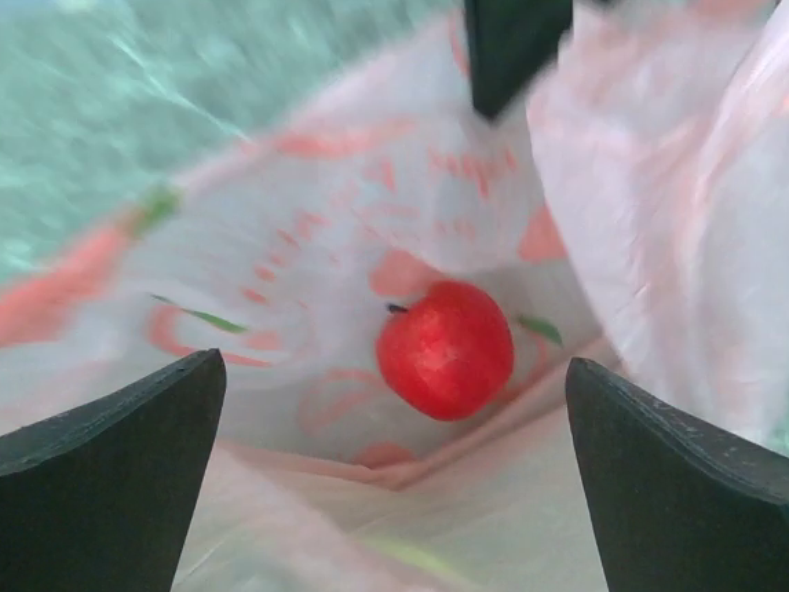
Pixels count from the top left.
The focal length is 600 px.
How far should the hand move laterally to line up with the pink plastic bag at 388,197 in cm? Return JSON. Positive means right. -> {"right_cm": -1.6}
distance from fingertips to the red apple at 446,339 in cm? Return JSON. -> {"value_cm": 18.9}
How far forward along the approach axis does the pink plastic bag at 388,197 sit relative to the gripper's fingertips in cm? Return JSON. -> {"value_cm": 23.0}
